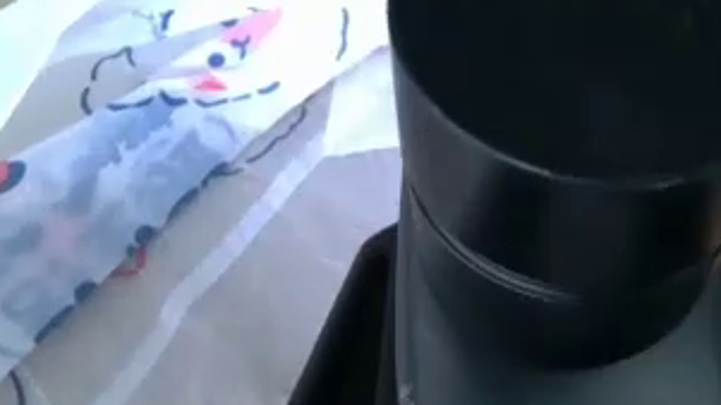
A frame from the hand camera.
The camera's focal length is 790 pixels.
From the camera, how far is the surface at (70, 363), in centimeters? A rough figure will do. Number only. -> 28
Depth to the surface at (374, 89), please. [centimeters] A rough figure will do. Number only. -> 31
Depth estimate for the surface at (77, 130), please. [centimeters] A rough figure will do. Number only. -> 27
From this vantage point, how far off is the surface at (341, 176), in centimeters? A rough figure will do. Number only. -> 30
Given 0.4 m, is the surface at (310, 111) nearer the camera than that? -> Yes
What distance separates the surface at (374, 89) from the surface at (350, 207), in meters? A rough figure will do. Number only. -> 0.05
